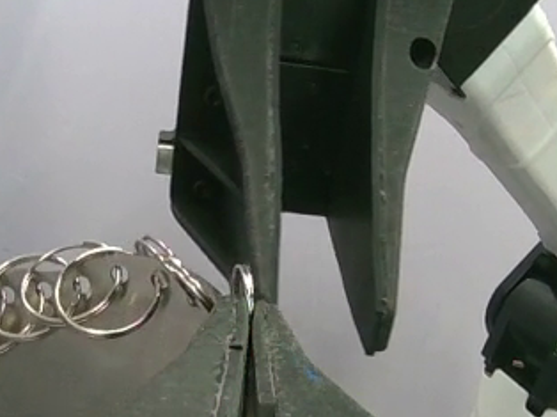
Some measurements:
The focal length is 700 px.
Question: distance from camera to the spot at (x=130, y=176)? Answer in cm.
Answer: approximately 74.3cm

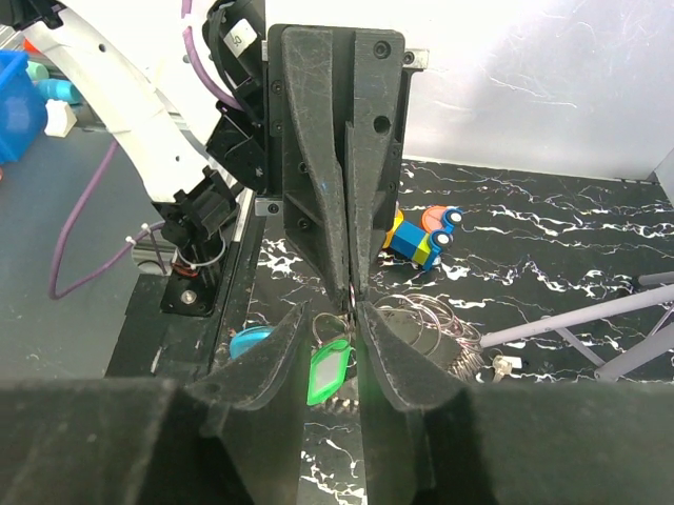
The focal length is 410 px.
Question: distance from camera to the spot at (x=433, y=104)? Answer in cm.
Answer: approximately 71.1cm

